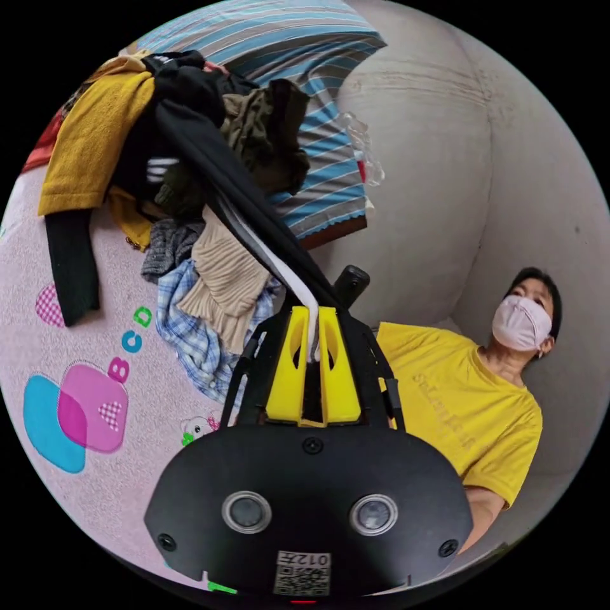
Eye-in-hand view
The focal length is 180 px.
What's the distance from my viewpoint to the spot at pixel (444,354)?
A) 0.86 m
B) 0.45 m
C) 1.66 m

B) 0.45 m

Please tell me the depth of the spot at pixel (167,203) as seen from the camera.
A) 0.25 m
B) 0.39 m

A) 0.25 m

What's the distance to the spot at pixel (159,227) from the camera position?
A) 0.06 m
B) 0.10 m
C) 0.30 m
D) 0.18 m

C) 0.30 m

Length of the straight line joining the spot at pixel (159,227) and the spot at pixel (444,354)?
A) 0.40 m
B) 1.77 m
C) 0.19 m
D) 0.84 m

D) 0.84 m

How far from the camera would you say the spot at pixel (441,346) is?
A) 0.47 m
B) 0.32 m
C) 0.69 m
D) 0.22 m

A) 0.47 m

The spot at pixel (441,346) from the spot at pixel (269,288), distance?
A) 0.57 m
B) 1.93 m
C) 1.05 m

A) 0.57 m

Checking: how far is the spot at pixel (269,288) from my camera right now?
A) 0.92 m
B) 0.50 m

B) 0.50 m

